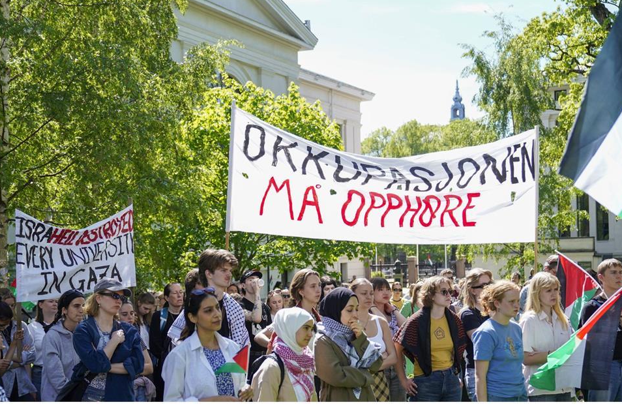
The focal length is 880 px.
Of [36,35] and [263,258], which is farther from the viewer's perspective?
[263,258]

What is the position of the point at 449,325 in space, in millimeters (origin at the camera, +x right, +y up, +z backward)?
(1236, -1050, -7870)

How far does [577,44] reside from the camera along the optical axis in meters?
24.3

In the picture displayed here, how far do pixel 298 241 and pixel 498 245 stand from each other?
10729 millimetres

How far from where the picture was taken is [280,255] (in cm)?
2820

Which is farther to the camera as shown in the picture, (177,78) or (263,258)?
(263,258)

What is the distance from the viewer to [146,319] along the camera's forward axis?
943 centimetres

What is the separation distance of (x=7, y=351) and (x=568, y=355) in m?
4.97

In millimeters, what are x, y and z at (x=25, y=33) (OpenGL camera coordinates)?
(-4199, 2557, -12915)

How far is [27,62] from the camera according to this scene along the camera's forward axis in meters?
13.1

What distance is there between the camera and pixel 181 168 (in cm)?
1627

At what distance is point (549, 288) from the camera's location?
728 cm

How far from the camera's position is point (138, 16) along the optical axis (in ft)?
47.7

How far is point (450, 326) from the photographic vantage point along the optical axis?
7.87 metres

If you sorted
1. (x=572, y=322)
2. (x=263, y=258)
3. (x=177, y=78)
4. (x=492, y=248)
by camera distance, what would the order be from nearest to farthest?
1. (x=572, y=322)
2. (x=177, y=78)
3. (x=263, y=258)
4. (x=492, y=248)

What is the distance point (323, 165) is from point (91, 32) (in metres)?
7.12

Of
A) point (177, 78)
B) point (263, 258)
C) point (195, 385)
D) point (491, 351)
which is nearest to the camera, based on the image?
point (195, 385)

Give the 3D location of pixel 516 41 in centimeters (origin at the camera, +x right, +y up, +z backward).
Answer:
(804, 649, -3429)

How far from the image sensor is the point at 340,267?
56.1m

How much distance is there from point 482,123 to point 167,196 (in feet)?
77.2

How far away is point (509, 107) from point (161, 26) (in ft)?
71.0

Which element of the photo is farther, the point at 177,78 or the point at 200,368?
the point at 177,78

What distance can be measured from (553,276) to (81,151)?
29.0 feet
